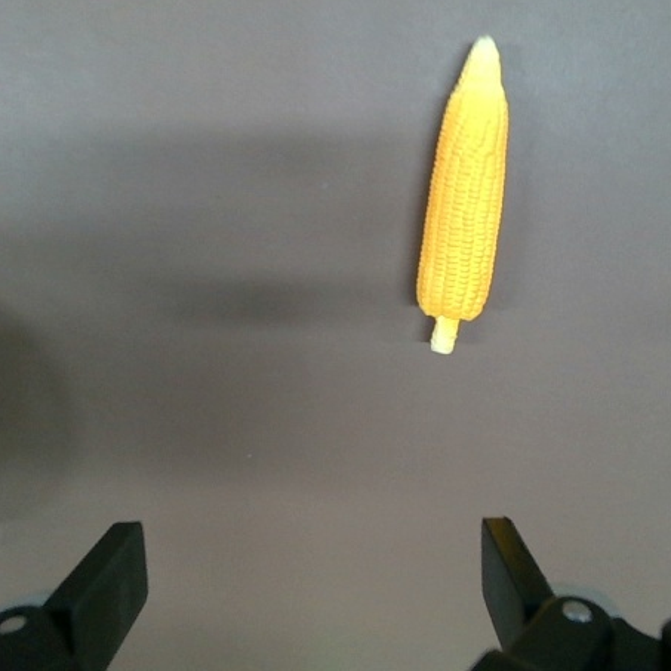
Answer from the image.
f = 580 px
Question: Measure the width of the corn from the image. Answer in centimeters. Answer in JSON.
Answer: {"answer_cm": 4.9}

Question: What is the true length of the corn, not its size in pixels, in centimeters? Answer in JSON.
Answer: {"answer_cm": 21.1}

